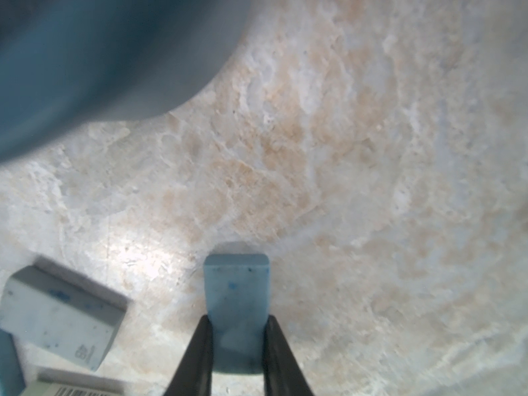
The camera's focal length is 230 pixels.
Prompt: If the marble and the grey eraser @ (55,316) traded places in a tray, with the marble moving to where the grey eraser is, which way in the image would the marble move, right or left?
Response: left

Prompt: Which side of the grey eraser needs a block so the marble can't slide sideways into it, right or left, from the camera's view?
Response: right

